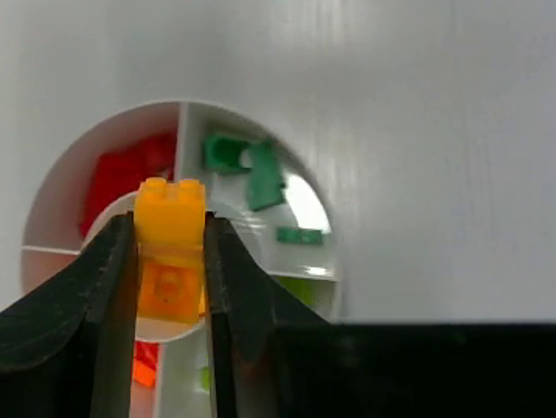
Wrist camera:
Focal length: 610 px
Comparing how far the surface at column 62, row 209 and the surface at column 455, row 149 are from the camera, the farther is the surface at column 455, row 149.
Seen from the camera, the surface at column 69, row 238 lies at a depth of 303 millimeters.
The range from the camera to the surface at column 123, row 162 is 311 millimeters.
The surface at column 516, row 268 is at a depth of 343 millimeters.
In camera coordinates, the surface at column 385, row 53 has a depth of 356 millimeters.
